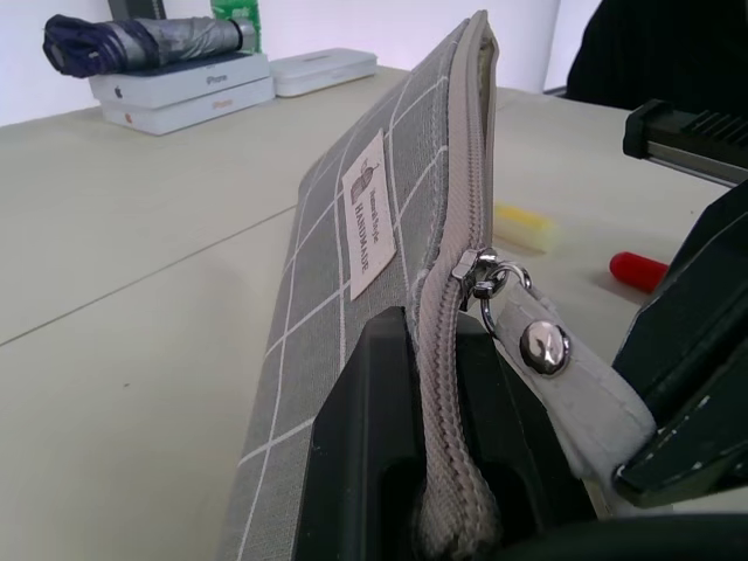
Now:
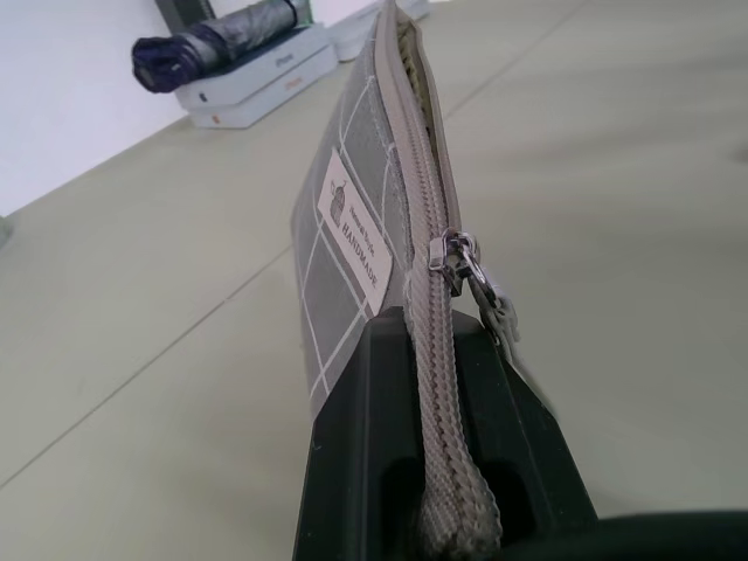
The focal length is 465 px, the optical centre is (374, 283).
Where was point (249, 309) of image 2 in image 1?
[89, 333]
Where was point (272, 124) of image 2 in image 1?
[188, 139]
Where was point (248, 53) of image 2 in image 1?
[180, 62]
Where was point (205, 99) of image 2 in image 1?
[120, 96]
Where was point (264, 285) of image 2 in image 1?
[116, 310]
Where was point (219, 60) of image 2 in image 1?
[145, 60]
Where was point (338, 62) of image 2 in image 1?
[275, 96]
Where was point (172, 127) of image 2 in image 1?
[80, 114]
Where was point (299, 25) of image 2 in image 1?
[243, 50]
